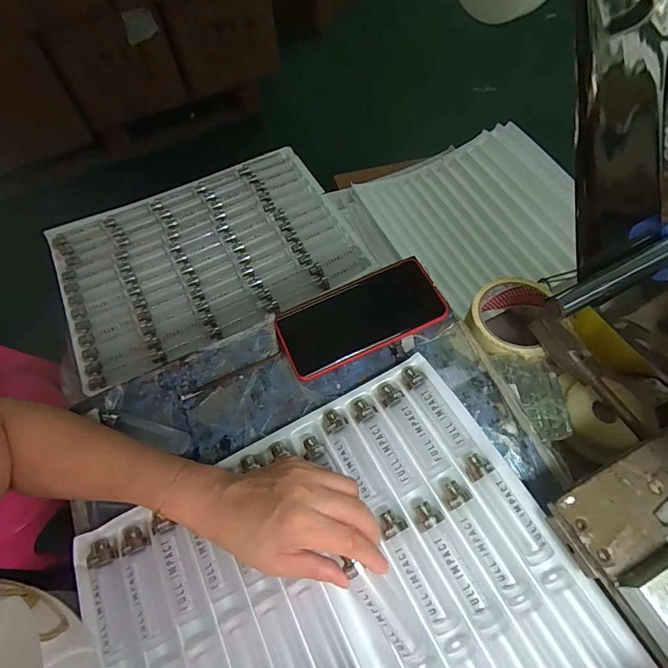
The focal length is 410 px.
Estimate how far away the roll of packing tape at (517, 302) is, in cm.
44.3
